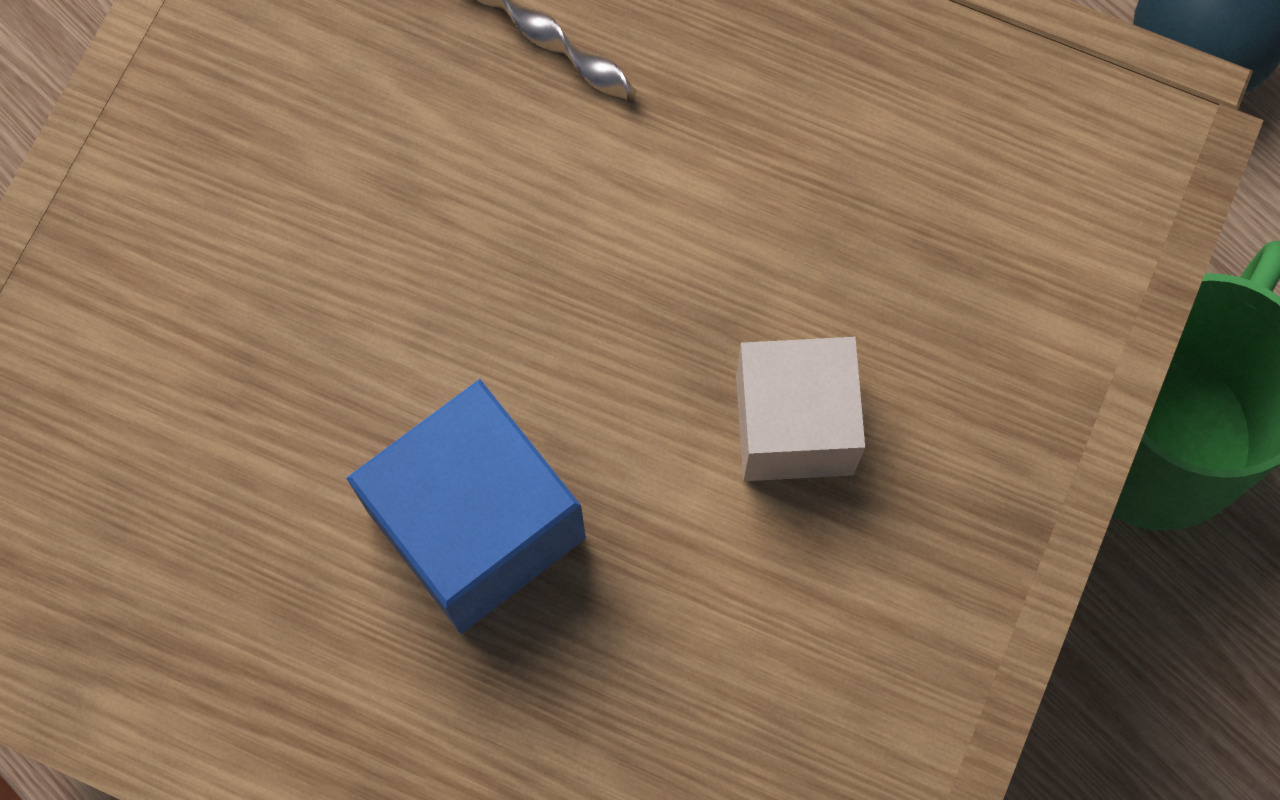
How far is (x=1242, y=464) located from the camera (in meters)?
0.82

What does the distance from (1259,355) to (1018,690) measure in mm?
326

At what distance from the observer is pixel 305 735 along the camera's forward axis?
515 millimetres

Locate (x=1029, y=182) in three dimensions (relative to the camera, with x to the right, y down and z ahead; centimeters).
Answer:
(11.2, -6.2, 55.8)

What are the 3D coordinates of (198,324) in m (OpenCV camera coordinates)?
(-0.124, -0.021, 0.547)

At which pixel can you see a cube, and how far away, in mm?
(799,408), 508 mm

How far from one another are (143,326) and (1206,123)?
31.0cm

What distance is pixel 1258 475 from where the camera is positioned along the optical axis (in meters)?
0.74

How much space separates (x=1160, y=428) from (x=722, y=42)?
0.34 m

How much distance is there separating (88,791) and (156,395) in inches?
12.21

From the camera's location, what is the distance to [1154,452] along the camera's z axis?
733mm

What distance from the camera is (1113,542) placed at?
0.82 meters

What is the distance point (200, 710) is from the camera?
1.696ft

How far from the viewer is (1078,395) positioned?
21.27 inches

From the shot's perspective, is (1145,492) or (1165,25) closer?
(1145,492)

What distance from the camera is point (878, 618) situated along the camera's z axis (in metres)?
0.52

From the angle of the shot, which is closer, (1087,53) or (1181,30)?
(1087,53)

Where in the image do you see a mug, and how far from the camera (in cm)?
[1213,405], 83.0 cm

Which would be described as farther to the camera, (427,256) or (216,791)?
(427,256)
